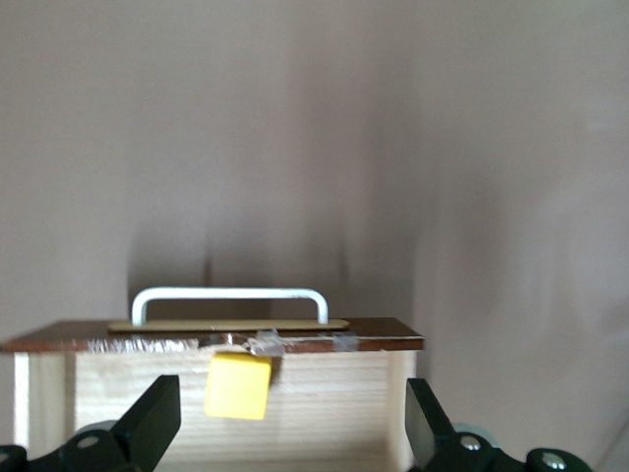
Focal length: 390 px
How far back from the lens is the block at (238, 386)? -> 31.9 centimeters
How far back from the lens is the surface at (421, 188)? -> 50.1 centimeters
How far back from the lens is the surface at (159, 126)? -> 46.1 centimeters
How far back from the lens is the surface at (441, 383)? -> 51.7 centimeters
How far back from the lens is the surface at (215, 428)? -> 36.9 centimeters
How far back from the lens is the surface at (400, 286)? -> 50.3 centimeters
